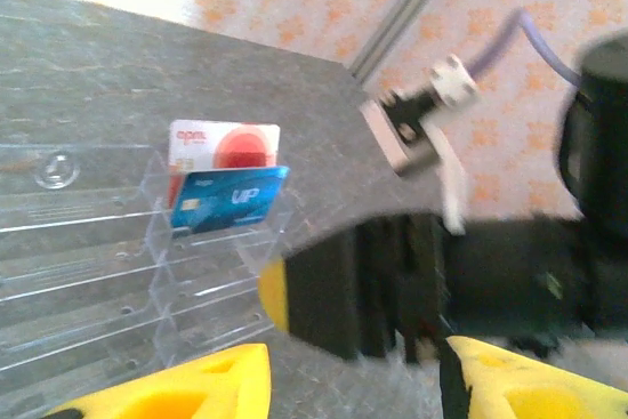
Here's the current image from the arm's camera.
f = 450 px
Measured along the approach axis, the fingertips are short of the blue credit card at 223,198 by 202 millimeters.
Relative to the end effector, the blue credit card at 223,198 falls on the left.
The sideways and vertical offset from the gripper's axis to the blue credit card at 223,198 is 90 millimeters to the left and 61 millimeters down.
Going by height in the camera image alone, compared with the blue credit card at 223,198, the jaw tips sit lower.
